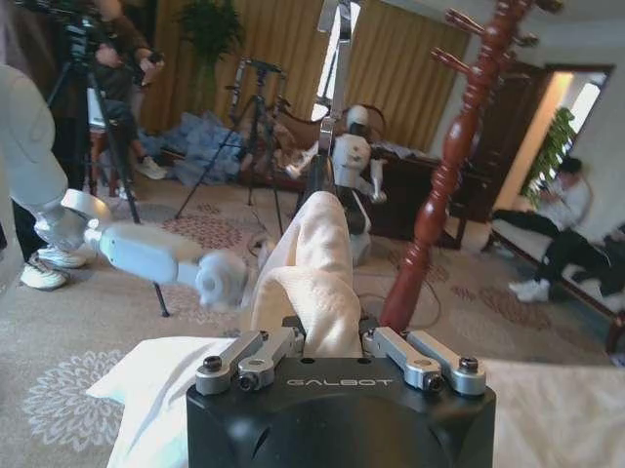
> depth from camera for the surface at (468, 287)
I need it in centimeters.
about 315.1 cm
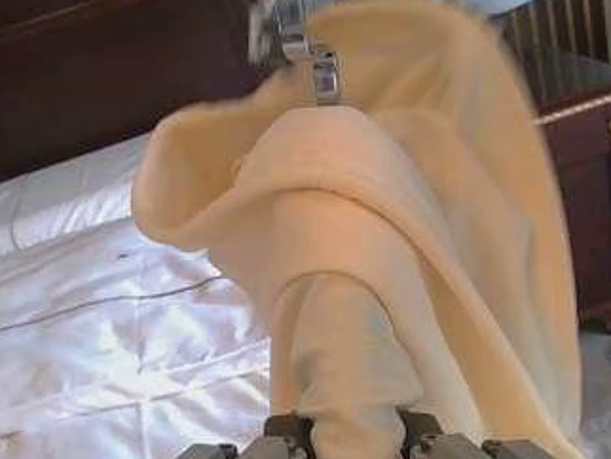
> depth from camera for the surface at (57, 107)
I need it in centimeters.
about 181.8 cm
